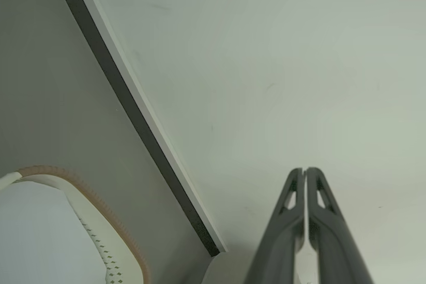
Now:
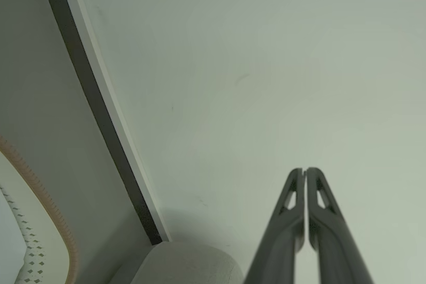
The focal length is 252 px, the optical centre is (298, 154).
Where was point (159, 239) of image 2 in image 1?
[217, 251]
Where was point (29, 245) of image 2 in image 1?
[108, 267]
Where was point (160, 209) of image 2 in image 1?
[214, 223]
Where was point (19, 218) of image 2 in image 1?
[97, 243]
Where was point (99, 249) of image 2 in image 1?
[166, 265]
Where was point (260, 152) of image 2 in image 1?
[297, 155]
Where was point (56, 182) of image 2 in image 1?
[122, 209]
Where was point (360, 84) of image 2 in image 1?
[386, 69]
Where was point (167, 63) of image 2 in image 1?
[200, 87]
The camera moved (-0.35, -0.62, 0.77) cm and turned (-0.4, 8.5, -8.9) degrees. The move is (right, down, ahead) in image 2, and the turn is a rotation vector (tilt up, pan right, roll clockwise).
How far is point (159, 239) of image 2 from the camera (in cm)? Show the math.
Match in image 1: (217, 251)
Lens distortion: small
Without the rotation = (217, 251) rotated by (0.4, -8.5, 8.9) degrees = (158, 238)
Shift in x = 158 - 159 = -1 px, too small to triangulate
Depth by eye ≈ 82.6 cm
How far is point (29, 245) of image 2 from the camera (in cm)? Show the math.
Match in image 1: (108, 267)
Lens distortion: too large to triangulate
Depth by eye ≈ 36.9 cm
